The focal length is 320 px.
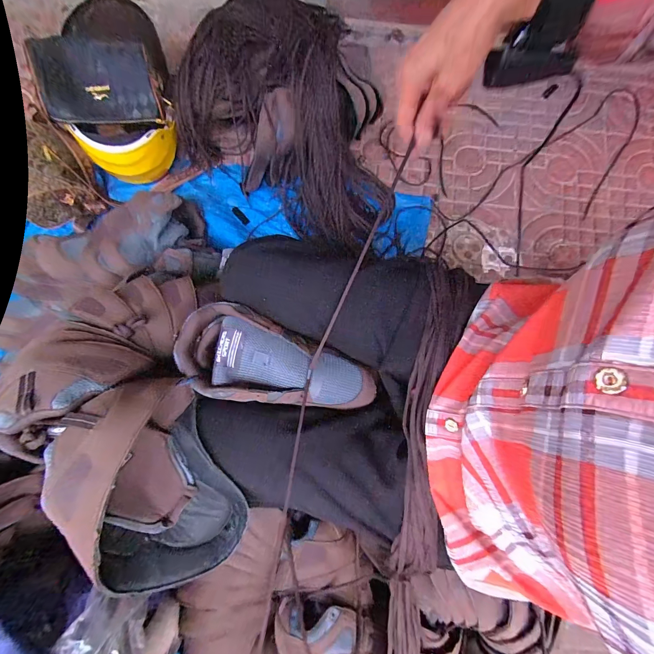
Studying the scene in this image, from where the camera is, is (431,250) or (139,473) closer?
(139,473)

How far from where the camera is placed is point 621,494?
138 mm

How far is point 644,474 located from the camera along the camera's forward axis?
13.2 cm

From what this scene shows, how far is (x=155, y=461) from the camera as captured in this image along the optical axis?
0.34 meters

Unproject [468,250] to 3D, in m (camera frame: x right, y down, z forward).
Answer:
(0.363, -0.195, 0.816)

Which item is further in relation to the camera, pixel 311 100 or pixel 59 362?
pixel 311 100

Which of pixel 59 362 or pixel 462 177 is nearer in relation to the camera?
pixel 59 362

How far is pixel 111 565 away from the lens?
0.991 ft

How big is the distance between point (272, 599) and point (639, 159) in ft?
4.63

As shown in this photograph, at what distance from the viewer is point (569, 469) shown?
161 millimetres

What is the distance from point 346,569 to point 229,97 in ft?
3.19

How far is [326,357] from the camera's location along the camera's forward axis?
39.3 cm

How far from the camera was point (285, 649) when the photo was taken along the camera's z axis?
0.47 metres

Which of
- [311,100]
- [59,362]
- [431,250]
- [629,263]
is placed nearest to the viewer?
[629,263]

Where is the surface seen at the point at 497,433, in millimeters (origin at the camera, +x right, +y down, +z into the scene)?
(138, 87, 258)

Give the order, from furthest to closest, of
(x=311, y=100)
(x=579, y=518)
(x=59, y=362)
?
(x=311, y=100) → (x=59, y=362) → (x=579, y=518)

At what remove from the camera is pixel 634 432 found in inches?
5.55

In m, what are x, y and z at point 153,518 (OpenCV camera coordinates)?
(-0.183, 0.203, 0.338)

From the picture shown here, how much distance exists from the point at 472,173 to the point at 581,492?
0.91 meters

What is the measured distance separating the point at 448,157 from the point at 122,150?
2.602ft

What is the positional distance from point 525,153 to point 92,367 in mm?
1093

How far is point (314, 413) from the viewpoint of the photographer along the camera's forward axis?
1.252ft

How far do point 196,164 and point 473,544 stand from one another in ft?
3.08
